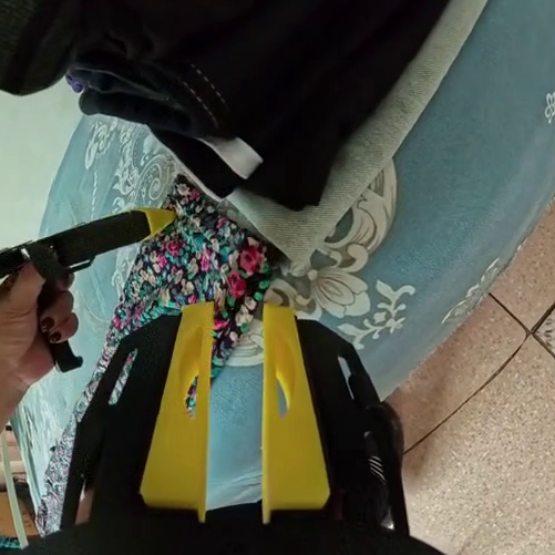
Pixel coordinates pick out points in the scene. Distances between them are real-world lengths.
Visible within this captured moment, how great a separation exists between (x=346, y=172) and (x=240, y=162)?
6.7 cm

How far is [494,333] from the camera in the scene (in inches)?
25.22

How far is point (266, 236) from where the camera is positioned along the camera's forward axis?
0.22 meters

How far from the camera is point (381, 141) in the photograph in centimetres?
18.7

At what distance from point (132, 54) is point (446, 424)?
2.849 feet

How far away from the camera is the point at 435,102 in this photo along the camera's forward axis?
0.592ft

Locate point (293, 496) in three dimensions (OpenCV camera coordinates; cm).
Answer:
(0.5, 4.6, 5.6)

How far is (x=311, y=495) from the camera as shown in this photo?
5.6cm

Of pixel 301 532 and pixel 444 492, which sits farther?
pixel 444 492

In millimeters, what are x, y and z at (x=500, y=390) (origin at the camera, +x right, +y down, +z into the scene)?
(537, 242, 605)

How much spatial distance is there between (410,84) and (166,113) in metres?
0.15

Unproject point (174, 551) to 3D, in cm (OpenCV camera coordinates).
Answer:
(-1.6, 4.6, 3.7)

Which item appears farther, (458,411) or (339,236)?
(458,411)

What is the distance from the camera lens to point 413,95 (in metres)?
0.17

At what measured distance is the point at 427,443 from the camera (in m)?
0.68

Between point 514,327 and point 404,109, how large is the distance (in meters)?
0.68

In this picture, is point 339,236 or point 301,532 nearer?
point 301,532

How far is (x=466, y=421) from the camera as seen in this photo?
2.084 feet

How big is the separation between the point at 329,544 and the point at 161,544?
0.03 m

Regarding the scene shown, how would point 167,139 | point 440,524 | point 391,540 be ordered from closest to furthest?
point 391,540, point 167,139, point 440,524

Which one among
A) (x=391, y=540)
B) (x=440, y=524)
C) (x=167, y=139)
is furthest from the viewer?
(x=440, y=524)

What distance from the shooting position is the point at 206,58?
4.78 inches

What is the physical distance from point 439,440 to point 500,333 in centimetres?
29.9
